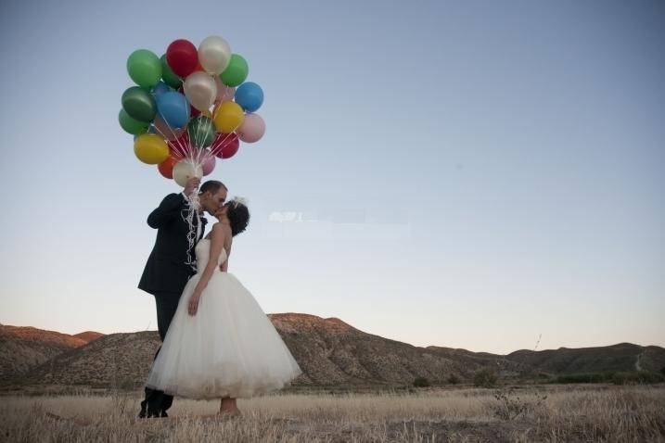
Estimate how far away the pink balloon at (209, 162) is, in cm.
723.6
